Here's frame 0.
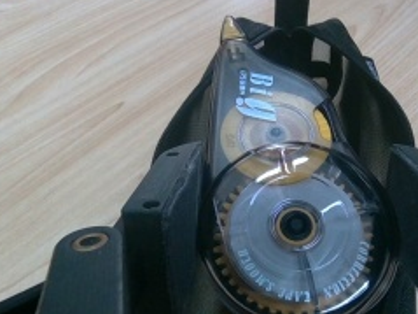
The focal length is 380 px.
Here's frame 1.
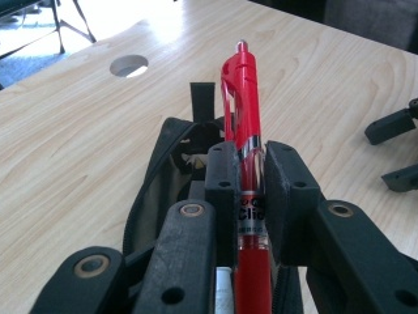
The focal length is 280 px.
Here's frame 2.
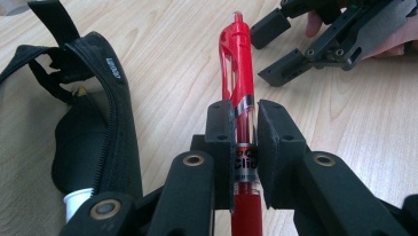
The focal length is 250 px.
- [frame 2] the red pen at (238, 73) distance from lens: 106 millimetres
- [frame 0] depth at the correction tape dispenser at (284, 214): 86 millimetres
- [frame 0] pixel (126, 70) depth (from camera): 281 millimetres
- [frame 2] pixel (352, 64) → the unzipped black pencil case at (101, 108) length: 199 millimetres
